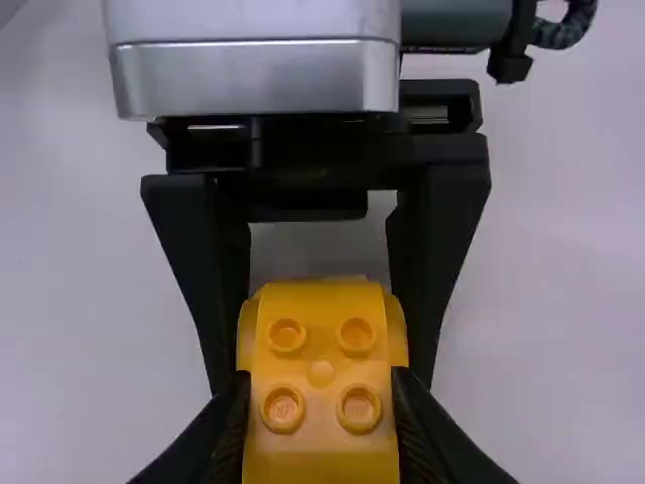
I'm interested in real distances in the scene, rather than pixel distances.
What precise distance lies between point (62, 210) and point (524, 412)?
22.5 cm

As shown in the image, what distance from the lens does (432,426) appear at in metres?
0.067

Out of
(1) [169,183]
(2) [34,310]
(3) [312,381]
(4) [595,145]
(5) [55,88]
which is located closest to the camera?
(3) [312,381]

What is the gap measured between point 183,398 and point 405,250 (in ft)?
0.315

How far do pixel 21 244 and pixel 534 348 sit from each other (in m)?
0.231

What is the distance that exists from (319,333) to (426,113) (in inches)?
2.93

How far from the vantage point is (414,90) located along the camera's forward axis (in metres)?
0.118

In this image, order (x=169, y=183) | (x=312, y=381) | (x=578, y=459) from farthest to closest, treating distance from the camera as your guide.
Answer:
(x=578, y=459)
(x=169, y=183)
(x=312, y=381)

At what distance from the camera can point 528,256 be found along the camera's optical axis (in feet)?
0.588

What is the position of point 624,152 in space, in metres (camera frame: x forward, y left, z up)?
(0.220, -0.169, 0.053)

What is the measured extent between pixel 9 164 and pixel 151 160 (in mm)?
79

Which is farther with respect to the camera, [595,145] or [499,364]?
[595,145]

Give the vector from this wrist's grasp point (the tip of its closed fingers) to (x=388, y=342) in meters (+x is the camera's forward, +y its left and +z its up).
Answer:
(0.002, -0.015, 0.012)

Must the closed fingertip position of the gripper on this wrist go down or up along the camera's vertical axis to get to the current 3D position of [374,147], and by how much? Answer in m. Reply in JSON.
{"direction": "up", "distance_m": 0.063}

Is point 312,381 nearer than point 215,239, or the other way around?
point 312,381

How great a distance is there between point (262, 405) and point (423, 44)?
89mm

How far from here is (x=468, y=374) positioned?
14.8 centimetres

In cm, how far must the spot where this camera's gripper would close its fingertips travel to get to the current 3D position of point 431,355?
4.6

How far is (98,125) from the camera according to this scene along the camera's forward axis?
0.773 feet

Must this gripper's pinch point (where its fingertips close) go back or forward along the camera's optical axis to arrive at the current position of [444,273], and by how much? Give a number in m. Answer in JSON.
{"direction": "forward", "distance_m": 0.021}

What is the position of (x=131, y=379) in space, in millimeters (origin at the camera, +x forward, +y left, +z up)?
(148, 72, -50)

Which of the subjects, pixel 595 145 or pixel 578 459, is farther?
pixel 595 145

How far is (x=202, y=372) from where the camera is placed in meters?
0.149

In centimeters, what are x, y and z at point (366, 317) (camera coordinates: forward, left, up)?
(9.4, -1.0, -1.7)

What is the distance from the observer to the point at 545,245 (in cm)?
18.3

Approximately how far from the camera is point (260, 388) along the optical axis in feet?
0.278

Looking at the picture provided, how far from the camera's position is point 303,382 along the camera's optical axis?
3.36 inches
